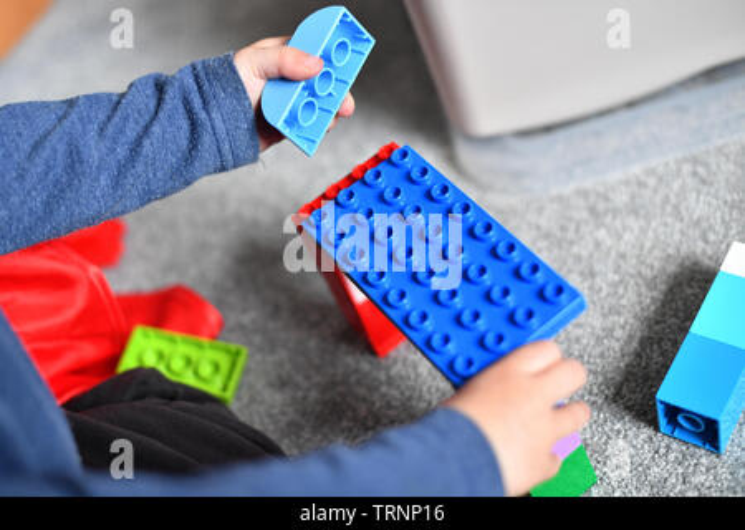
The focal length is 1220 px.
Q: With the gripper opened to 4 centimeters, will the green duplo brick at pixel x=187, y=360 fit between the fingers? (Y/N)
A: Y
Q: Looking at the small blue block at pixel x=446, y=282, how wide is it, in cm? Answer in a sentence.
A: I'd estimate 6.6 centimeters.
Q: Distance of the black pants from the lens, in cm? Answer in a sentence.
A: The depth is 58.8 centimeters.
